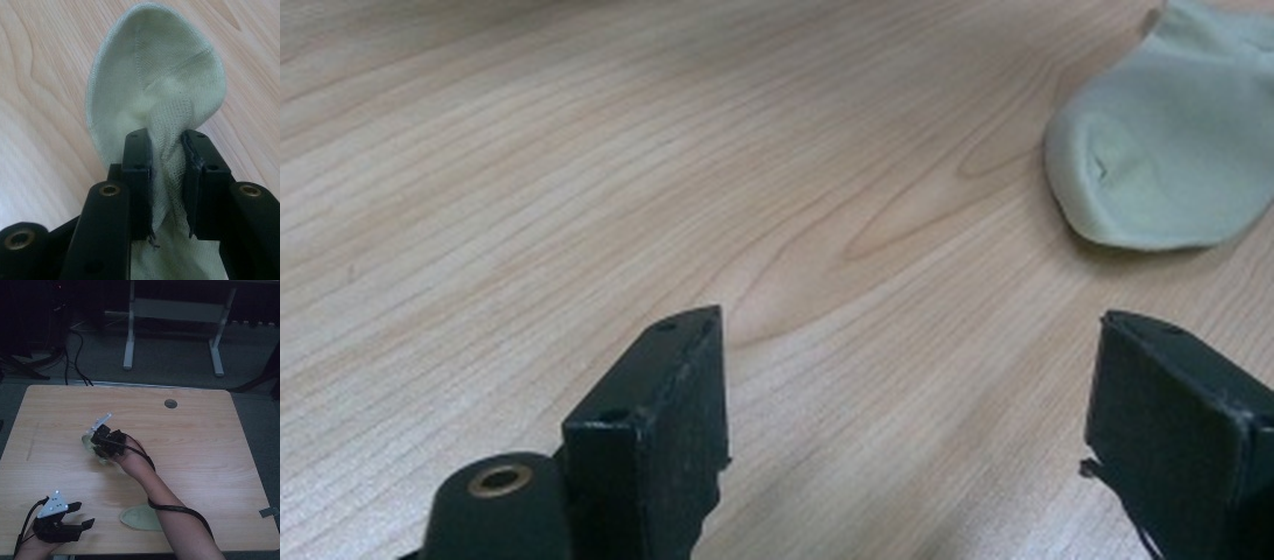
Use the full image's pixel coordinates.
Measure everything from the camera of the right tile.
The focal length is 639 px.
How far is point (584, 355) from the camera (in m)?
0.13
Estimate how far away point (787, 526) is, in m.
0.12
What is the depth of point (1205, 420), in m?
0.07
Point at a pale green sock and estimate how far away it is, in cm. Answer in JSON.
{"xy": [1207, 120], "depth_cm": 22.2}
